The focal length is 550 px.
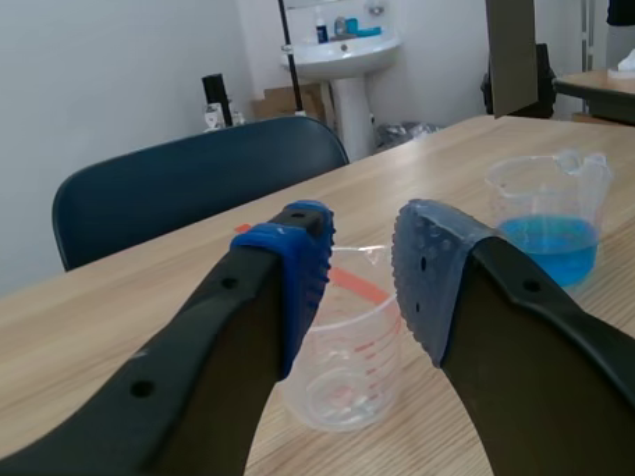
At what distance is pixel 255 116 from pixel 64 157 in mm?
1108

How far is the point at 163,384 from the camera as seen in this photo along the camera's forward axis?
0.267ft

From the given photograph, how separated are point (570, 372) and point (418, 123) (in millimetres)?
2700

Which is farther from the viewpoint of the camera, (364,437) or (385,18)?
(385,18)

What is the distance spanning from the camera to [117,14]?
6.764 feet

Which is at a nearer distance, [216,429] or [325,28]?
[216,429]

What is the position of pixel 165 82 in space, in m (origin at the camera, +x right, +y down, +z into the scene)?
(-0.638, -0.650, 2.272)

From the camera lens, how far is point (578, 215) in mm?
400

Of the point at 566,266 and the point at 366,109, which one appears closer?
the point at 566,266

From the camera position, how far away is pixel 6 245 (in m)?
1.703

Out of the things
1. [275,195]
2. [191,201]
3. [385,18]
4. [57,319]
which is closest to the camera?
[57,319]

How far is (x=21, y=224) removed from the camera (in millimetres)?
1784

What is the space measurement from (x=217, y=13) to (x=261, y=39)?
0.906 ft

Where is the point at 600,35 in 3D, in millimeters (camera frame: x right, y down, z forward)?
(1274, -912, 2448)

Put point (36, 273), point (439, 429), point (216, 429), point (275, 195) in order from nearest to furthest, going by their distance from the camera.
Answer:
1. point (216, 429)
2. point (439, 429)
3. point (275, 195)
4. point (36, 273)

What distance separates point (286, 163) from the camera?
2.806ft

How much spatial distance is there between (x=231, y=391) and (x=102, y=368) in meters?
0.382

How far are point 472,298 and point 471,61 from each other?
2736 millimetres

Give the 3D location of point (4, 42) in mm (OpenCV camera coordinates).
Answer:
(-1000, -626, 1718)

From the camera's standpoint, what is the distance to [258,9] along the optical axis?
2673 millimetres

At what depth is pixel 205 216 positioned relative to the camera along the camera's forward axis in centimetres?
81.3

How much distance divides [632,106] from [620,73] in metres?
0.168

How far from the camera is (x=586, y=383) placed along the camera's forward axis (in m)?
0.083
